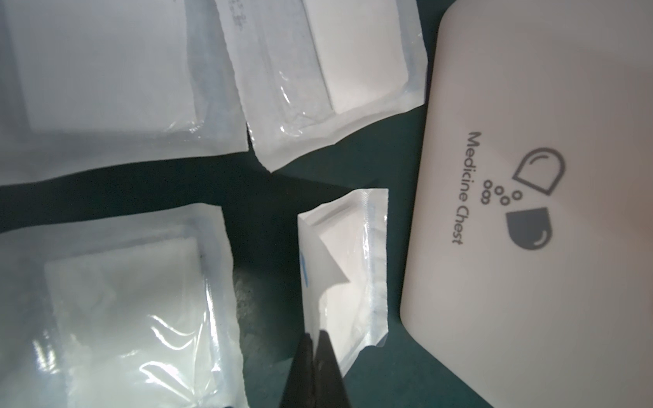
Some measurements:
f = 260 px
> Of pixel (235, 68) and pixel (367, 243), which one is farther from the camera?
pixel (367, 243)
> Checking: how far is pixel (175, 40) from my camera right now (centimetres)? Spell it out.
nine centimetres
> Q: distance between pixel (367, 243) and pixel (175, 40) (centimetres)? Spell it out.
thirteen centimetres
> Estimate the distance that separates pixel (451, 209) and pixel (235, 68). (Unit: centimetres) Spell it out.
thirteen centimetres
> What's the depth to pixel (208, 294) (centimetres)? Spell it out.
eleven centimetres
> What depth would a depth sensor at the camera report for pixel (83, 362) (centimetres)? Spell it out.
nine centimetres
